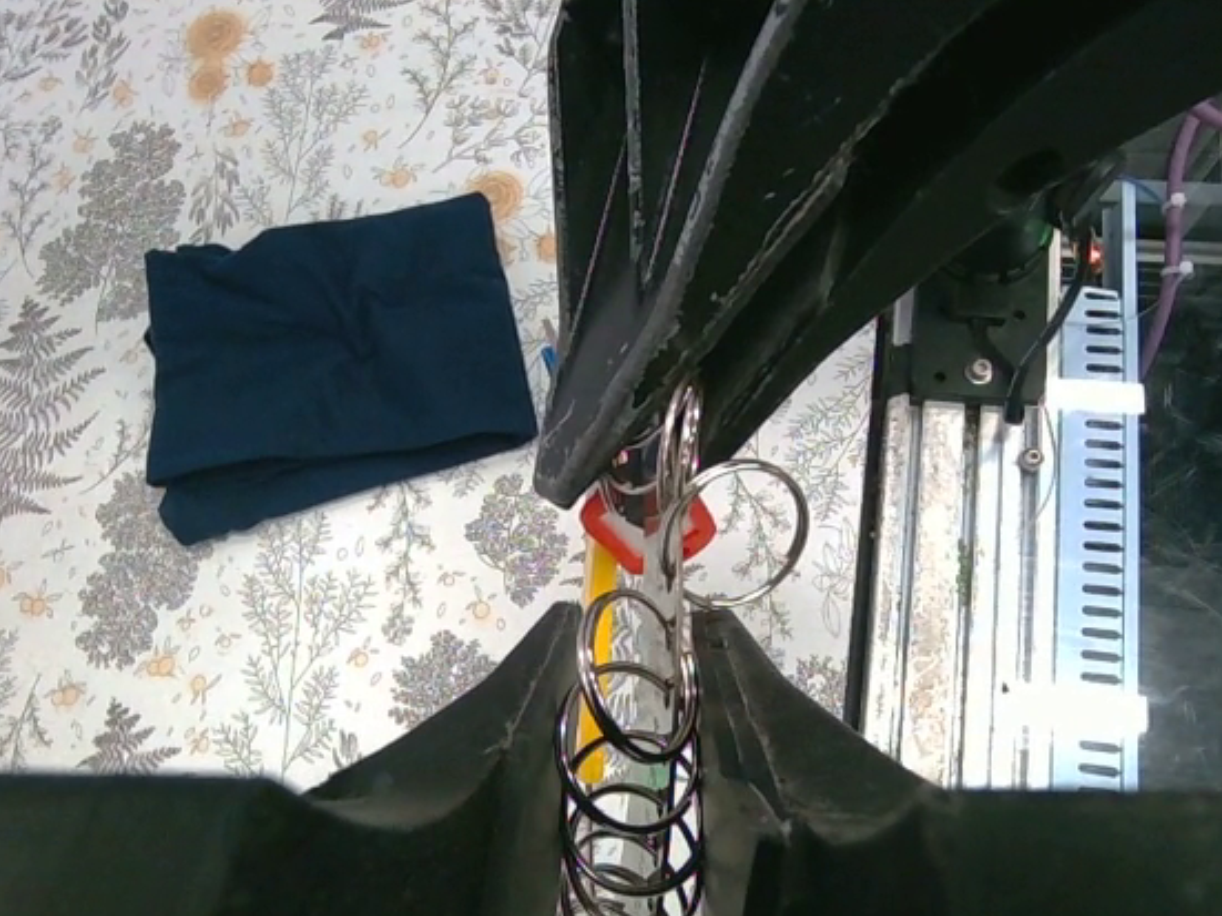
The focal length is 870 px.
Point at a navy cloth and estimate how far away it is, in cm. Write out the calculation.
Location: (340, 358)
Edge pixels: (155, 400), (515, 331)
Apparent size = √((515 − 155)² + (400 − 331)²) = 367 px
True size ≈ 21.2 cm
Depth = focal length × true size ÷ apparent size = 870 × 21.2 ÷ 367 = 50.3 cm
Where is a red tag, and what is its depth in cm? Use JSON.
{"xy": [599, 520], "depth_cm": 14.5}
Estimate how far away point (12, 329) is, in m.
0.564
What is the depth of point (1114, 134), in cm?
9.8
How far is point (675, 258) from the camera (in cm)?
10.9
